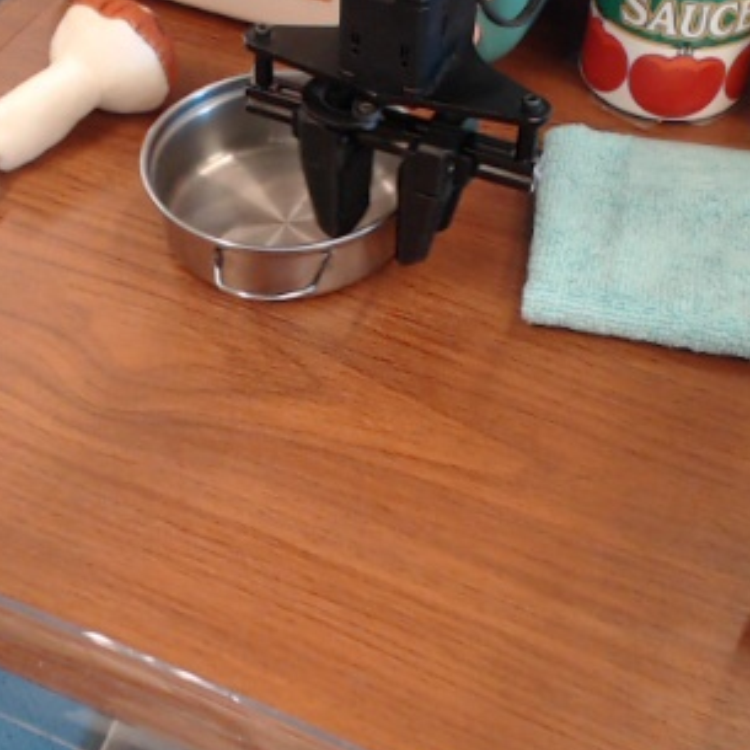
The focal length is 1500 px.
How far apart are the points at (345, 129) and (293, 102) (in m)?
0.020
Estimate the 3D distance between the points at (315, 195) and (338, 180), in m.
0.011
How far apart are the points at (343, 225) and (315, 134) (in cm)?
4.1
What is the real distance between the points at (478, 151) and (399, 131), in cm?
2.7
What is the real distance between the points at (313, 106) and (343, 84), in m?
0.012
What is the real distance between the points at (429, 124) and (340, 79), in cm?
3.3
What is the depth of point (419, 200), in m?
0.483
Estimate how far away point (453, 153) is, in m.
0.469
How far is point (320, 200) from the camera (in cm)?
50.4
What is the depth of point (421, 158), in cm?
47.1
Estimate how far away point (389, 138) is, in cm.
48.4
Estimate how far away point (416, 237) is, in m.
0.495
